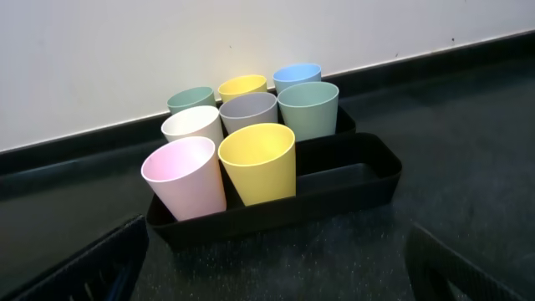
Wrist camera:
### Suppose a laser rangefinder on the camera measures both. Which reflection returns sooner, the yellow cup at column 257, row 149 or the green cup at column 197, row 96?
The yellow cup

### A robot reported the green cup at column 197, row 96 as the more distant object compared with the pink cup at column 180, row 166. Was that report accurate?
Yes

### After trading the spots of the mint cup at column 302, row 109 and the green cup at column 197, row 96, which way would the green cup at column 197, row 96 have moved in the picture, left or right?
Right

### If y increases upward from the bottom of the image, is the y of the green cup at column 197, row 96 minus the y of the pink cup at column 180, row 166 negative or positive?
Positive

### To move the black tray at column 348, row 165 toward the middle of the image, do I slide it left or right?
Left

